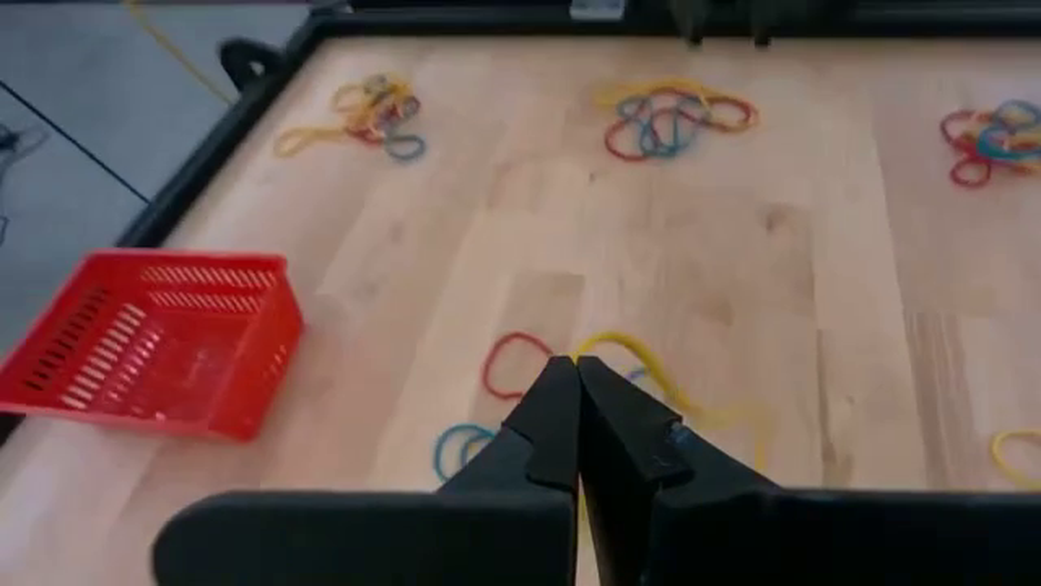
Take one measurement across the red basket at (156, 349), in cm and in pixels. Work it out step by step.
Real span ≈ 15.3 cm
Edges: (34, 327), (293, 350)
Span in the image = √((293 - 34)² + (350 - 327)²) = 260 px
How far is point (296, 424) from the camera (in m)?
0.319
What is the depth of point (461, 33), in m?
0.543
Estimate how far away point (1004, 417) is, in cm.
26.3
